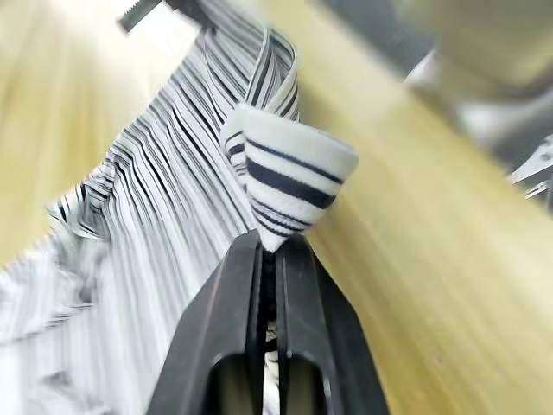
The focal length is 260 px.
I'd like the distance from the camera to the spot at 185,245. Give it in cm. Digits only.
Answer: 18.1
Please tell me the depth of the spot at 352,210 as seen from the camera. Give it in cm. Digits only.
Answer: 18.4
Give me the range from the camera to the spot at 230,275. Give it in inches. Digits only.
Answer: 2.5
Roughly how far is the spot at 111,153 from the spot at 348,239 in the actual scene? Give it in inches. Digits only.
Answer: 8.9
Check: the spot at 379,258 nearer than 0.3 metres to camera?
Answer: Yes.
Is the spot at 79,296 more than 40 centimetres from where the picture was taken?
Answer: No.
